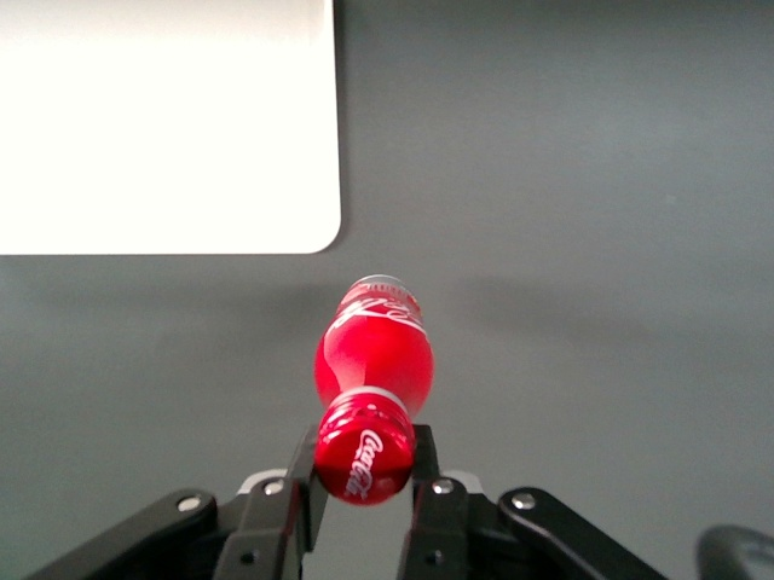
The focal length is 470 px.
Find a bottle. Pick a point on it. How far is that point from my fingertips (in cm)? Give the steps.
Where the fingertips would meet: at (363, 450), depth ≈ 15.5 cm
Bottle: at (375, 353), depth ≈ 17.0 cm
Forward = object depth − fingertip depth = 17.0 − 15.5 = 1.5 cm
Right of the fingertips ≈ 0.4 cm
Down from the fingertips ≈ -3.0 cm
Straight-line distance = √(forward² + right² + down²) = √(1.5² + 0.4² + (-3.0)²) = 3.4 cm
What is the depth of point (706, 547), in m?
0.528
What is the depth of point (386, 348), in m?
0.173
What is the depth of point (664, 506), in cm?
51.8
